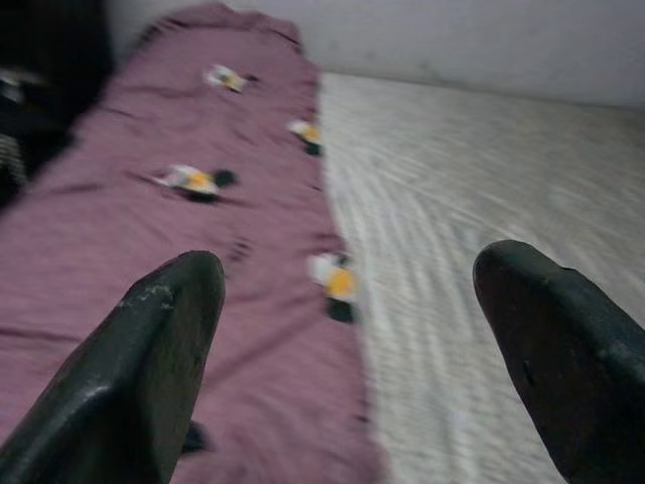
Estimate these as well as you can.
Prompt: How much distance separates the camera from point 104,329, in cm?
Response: Approximately 6.5 cm.

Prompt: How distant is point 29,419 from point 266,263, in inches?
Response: Approximately 20.5 in.

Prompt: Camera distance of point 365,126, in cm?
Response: Approximately 103.9 cm.

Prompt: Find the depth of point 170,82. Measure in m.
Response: Approximately 0.981 m.

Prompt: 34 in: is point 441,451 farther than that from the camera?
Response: No.

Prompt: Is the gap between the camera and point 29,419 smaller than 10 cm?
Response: Yes.

